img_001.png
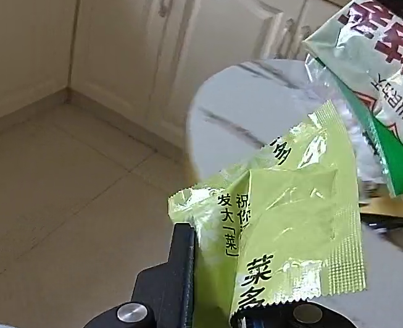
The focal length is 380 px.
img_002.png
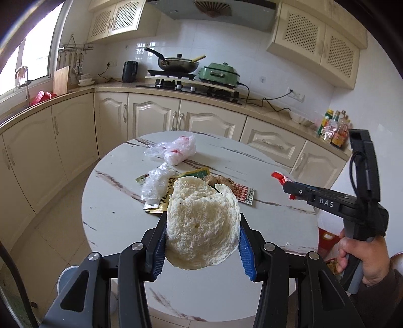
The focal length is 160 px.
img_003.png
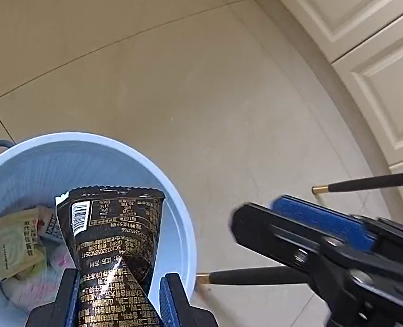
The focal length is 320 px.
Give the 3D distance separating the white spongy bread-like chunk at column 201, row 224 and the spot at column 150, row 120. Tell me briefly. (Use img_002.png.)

Around 1.16 metres.

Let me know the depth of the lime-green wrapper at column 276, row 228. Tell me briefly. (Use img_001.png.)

0.10 metres from the camera.

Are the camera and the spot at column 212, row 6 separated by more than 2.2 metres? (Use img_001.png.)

no

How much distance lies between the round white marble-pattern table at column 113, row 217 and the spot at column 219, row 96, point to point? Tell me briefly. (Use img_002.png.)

That's roughly 1.09 metres.

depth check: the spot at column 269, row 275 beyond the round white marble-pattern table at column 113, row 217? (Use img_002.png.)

no

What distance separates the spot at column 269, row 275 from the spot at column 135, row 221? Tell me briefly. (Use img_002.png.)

They're about 0.29 metres apart.

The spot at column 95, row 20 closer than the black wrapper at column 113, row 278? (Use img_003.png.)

no

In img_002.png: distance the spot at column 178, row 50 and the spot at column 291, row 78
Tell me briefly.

Approximately 1.12 metres.

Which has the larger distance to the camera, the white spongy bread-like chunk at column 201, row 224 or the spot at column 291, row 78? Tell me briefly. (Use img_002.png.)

The spot at column 291, row 78, I'd say.

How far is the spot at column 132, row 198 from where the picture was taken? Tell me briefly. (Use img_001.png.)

The camera is 1.41 metres from the spot at column 132, row 198.

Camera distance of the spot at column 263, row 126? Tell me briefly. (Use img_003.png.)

Depth: 0.96 metres.

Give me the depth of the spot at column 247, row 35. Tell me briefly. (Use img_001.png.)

Roughly 1.20 metres.

